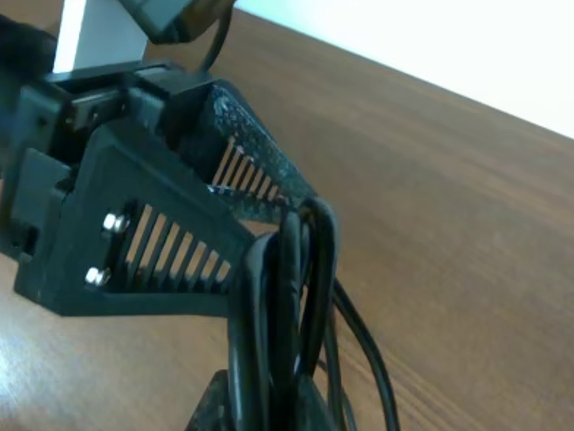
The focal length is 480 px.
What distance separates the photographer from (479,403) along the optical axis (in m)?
0.42

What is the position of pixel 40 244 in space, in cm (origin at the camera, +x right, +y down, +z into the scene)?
(-7.2, 0.8, 13.7)

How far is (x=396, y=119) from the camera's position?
2.185 ft

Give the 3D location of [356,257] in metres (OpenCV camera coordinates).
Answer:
(0.077, 0.047, 0.532)

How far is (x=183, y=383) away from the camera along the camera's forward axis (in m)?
0.46

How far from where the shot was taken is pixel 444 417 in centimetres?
41.9

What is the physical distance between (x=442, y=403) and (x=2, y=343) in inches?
18.01

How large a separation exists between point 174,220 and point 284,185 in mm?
94

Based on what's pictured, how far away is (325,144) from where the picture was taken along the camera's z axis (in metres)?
0.65

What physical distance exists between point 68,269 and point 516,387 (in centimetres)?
42.4

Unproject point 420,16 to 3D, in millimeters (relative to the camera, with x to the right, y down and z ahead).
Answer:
(182, -270, 654)

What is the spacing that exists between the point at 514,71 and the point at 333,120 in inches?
9.38

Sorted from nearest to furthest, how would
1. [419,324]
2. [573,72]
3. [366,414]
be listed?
[366,414], [419,324], [573,72]

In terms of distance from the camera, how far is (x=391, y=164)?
61.3cm

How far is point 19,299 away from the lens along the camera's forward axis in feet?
1.76

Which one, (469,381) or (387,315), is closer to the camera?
(469,381)

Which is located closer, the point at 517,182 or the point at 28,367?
the point at 28,367

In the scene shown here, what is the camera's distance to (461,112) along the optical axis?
2.172 ft

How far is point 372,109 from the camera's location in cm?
68.4

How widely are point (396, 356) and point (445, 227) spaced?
168mm

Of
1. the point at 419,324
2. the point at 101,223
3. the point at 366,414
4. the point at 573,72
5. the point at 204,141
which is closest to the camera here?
the point at 101,223

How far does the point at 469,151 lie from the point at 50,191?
57.0 cm

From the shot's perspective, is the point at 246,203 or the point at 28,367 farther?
the point at 28,367
